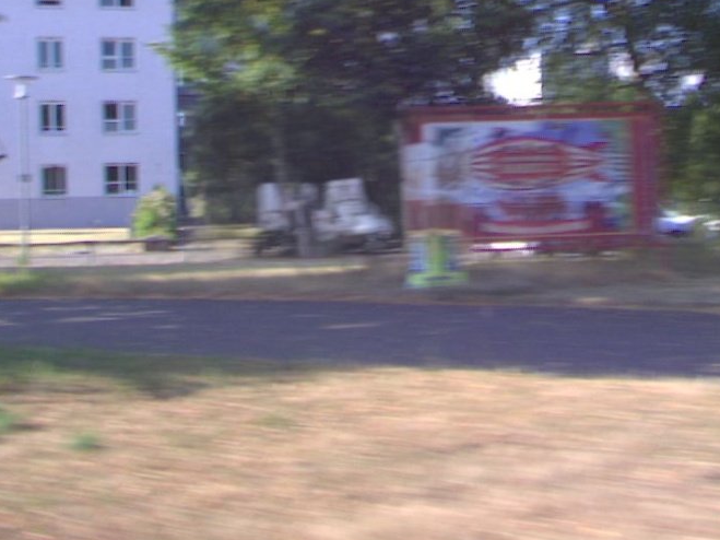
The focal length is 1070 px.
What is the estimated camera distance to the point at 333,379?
8509 mm

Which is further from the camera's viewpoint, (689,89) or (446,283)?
(689,89)

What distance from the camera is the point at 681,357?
29.1 ft

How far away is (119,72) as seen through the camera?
49059 mm

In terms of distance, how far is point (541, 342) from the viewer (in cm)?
989

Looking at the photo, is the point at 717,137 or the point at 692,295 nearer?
the point at 692,295

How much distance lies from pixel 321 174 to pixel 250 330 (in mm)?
6670

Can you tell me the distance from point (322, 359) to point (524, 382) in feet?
7.09

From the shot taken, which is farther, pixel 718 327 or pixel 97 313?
pixel 97 313

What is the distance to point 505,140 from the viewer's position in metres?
14.6

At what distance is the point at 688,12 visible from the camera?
17237mm

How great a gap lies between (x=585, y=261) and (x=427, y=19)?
425 cm

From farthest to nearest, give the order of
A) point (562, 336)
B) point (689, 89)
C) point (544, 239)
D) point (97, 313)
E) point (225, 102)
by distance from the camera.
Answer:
point (689, 89)
point (225, 102)
point (544, 239)
point (97, 313)
point (562, 336)

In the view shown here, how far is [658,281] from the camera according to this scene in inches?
541

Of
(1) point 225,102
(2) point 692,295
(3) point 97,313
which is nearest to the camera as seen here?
(2) point 692,295

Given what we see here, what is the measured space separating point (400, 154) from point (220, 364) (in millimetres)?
6503

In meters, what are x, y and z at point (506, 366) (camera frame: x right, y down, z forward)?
(1.22, 0.77, 8.85)

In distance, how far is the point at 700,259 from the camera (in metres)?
15.0

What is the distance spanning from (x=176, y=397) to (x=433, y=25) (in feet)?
29.5

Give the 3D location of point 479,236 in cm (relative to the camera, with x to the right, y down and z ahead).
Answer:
(165, -44, 1459)

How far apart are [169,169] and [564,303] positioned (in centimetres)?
3919

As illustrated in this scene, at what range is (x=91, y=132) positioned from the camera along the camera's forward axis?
49.0 metres

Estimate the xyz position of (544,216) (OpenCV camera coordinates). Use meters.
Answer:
(2.56, -0.70, 14.57)
